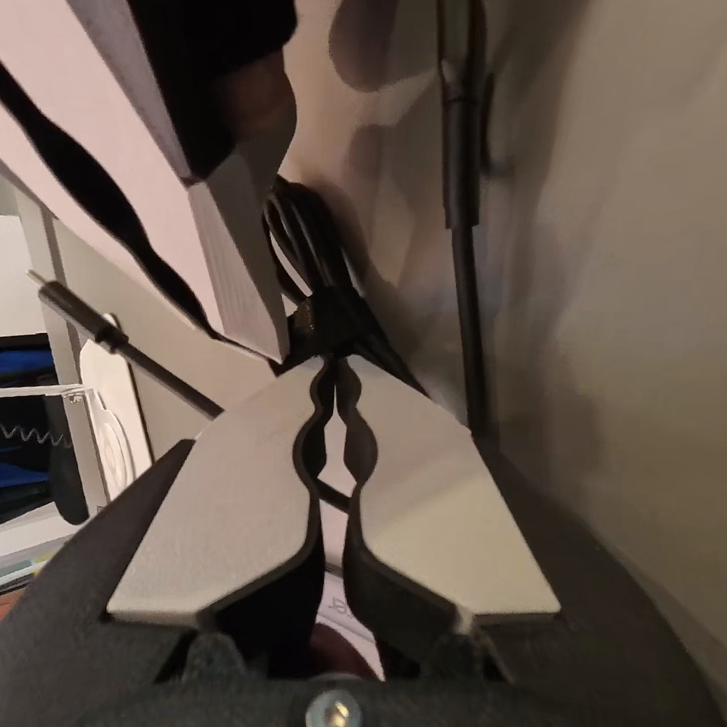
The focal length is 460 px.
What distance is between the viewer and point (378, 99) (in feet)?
0.456

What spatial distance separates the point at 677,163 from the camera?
0.295 ft

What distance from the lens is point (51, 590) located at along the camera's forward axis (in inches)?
2.40

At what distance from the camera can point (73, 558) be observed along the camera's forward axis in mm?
66

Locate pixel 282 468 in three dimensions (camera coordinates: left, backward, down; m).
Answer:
(0.016, -0.085, 0.020)

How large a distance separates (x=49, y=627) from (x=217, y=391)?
0.193 metres

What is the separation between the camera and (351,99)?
0.147 metres

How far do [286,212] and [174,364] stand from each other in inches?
6.64

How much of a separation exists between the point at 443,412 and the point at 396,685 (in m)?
0.060

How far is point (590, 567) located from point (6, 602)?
2.945m

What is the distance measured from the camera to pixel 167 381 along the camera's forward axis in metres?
0.140

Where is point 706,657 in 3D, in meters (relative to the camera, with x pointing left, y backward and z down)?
(-0.069, -0.093, 0.060)

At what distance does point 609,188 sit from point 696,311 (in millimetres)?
29

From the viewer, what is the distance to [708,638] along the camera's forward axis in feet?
0.305

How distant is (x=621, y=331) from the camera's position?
99mm

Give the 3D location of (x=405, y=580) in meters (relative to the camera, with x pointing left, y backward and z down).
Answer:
(-0.006, -0.065, 0.032)

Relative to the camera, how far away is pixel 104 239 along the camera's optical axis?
11.4 centimetres

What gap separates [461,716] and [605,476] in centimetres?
7.3
